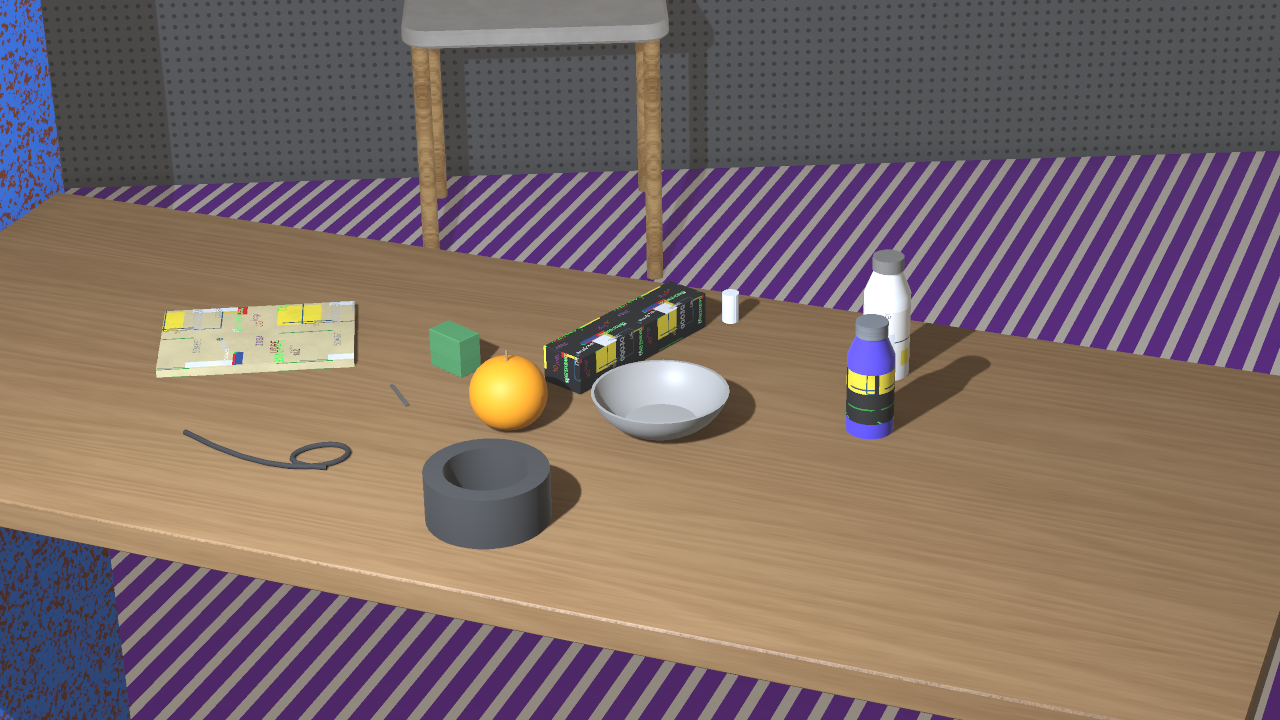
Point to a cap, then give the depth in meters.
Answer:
[730, 306], 2.635 meters

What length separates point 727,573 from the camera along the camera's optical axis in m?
2.22

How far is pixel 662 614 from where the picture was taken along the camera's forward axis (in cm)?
216.2

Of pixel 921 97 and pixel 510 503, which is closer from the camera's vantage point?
pixel 510 503

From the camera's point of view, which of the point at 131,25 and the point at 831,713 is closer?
the point at 831,713

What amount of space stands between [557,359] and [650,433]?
0.16 meters

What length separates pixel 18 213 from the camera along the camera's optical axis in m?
2.91

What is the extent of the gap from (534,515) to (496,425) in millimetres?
182

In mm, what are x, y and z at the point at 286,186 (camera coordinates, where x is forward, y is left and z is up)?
(4897, 658, 323)

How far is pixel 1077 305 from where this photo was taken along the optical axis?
438.6cm

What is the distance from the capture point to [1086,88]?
192.78 inches

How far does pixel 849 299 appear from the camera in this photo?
174.07 inches

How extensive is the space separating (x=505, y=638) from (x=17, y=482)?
122.0 cm

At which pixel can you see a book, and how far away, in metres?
[257,339], 2.610 metres

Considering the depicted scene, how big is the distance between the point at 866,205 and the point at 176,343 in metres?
2.35

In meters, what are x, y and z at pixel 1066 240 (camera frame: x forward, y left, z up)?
(4.620, -0.749, 0.210)

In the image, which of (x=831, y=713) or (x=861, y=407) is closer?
(x=861, y=407)

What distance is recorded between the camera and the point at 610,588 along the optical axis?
7.217ft

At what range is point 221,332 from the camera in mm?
2626
